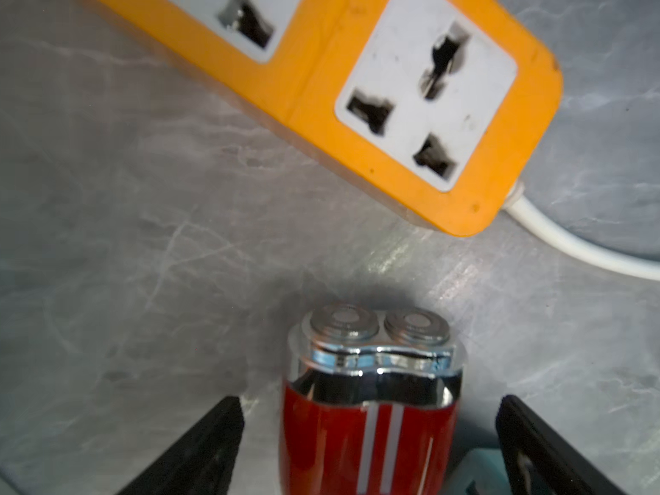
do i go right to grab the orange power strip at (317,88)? No.
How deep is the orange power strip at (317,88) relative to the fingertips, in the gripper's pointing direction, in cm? ~1.0 cm.
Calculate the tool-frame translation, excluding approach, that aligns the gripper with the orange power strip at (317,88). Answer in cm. 1.2 cm to the left, 8.9 cm up.
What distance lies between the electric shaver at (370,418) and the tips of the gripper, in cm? ~1.9 cm.
